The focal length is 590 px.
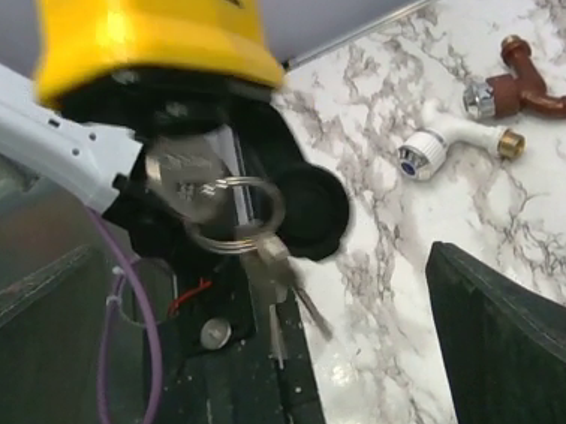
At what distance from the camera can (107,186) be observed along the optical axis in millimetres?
458

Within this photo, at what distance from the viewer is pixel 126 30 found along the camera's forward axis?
0.09m

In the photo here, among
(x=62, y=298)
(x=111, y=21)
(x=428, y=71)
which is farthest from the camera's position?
(x=428, y=71)

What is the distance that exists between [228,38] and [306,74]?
594 mm

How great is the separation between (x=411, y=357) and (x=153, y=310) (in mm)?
257

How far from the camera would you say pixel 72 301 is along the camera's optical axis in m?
0.13

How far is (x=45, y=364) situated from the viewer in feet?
0.37

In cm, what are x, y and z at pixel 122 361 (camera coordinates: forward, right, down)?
(55.7, -15.0, 13.9)

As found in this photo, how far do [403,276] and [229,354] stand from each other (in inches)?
6.38

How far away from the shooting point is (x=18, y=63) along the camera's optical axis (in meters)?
0.71

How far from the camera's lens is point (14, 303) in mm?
105

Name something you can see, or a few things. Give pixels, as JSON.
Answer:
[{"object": "silver key", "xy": [183, 174]}, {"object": "key ring", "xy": [238, 213]}]

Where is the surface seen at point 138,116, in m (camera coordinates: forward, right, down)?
(0.112, -0.028, -0.018)

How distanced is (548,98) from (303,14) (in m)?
0.34

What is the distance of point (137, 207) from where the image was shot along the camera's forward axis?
473mm

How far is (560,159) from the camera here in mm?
482

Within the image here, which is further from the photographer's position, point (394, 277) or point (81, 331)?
point (394, 277)

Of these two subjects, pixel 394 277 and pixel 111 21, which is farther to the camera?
pixel 394 277
